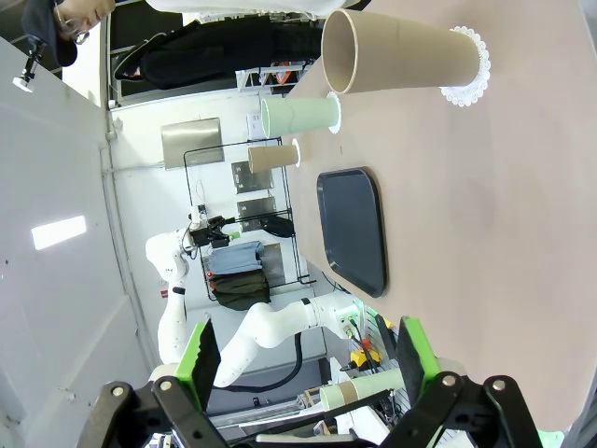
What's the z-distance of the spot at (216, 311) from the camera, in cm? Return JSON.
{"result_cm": 456.0}

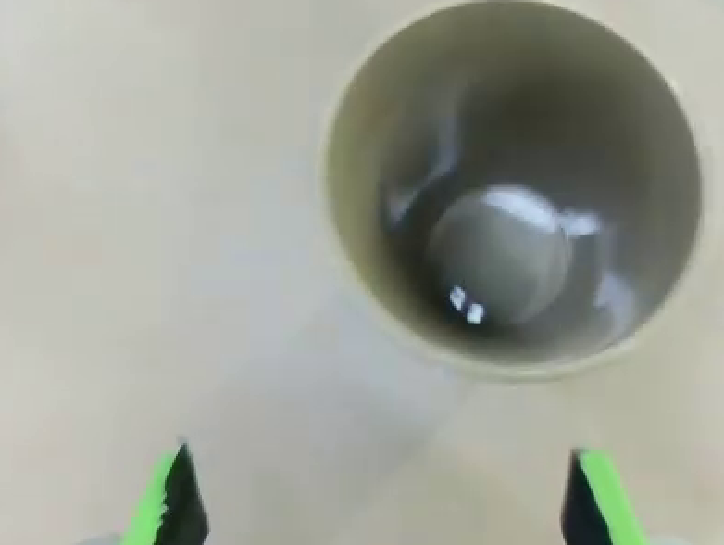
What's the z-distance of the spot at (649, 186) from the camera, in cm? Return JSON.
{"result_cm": 16.4}

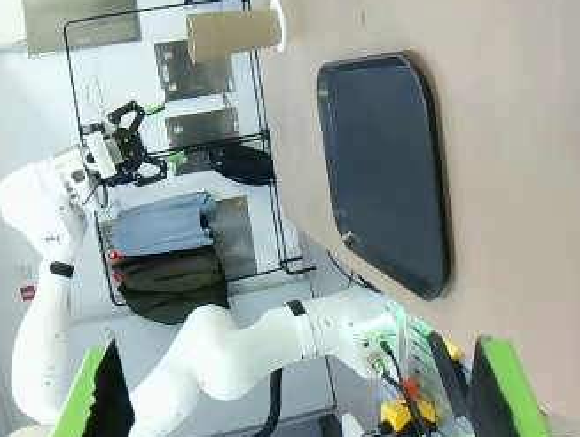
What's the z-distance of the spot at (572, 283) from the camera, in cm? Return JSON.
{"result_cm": 44.9}

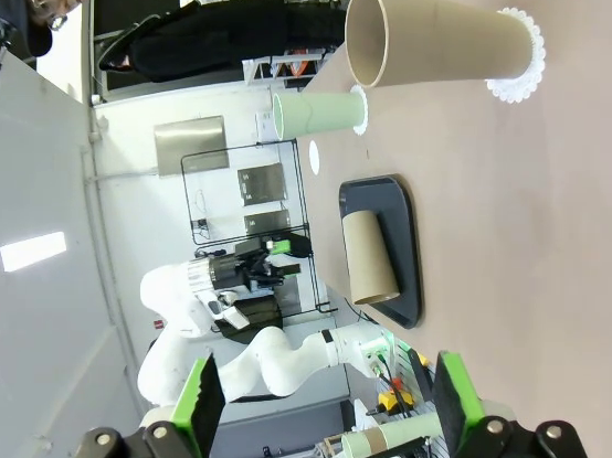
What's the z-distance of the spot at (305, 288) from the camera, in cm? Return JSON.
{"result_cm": 473.6}

